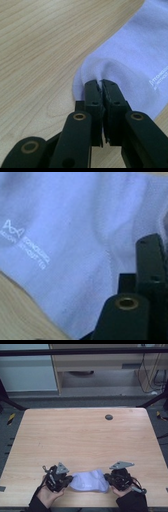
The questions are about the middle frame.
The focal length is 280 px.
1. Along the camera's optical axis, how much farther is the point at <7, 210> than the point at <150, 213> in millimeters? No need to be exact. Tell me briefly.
Estimated 79 mm.
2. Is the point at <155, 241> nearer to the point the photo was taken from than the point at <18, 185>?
yes
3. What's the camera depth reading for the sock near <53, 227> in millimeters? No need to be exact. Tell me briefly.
Maybe 175 mm.
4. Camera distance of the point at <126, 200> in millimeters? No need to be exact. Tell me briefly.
Maybe 125 mm.
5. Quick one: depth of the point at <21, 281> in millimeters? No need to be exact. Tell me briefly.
Somewhere near 181 mm.
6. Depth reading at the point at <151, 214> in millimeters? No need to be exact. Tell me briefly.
Somewhere near 111 mm.
